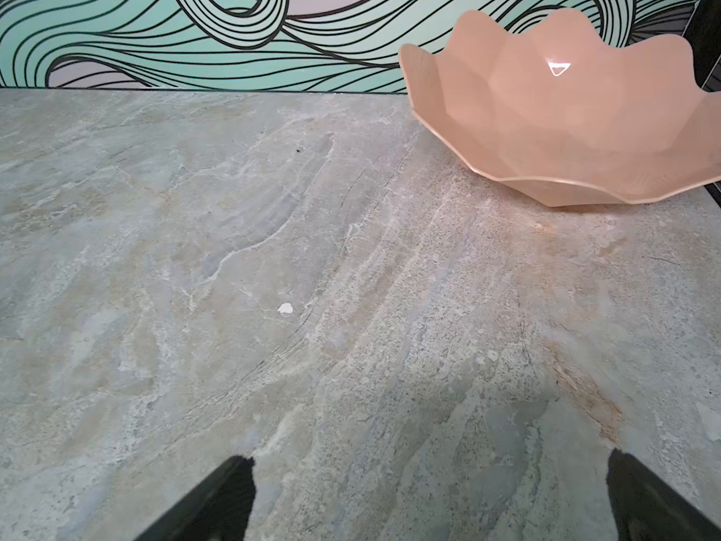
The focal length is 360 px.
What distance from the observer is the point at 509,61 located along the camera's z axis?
0.322 metres

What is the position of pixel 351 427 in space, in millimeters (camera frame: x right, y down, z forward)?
(-2, 71, 178)

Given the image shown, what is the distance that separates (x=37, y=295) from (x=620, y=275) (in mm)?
358

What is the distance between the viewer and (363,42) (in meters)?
0.394

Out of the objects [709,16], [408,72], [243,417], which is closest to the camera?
[243,417]

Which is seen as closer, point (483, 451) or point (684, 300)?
point (483, 451)

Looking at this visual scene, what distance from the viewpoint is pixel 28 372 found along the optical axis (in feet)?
0.729

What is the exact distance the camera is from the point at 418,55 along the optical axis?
284 mm

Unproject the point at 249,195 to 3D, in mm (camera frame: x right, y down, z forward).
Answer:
(-81, -54, 296)

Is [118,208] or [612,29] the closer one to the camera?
[118,208]

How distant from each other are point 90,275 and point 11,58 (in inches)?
14.09

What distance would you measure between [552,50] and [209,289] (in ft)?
1.148

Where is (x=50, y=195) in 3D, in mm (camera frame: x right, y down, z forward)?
(-226, -53, 317)

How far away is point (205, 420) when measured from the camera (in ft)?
0.628

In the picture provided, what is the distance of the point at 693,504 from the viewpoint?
0.133 m

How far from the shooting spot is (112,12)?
415mm

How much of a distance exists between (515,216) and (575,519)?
0.583 feet

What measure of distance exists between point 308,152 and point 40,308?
0.197 meters

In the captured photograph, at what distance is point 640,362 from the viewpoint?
0.173 m

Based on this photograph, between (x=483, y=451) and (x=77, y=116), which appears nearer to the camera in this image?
(x=483, y=451)

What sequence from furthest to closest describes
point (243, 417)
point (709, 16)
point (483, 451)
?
point (709, 16) > point (243, 417) > point (483, 451)

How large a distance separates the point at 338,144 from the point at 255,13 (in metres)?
0.178

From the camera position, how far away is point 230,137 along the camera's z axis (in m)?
0.350
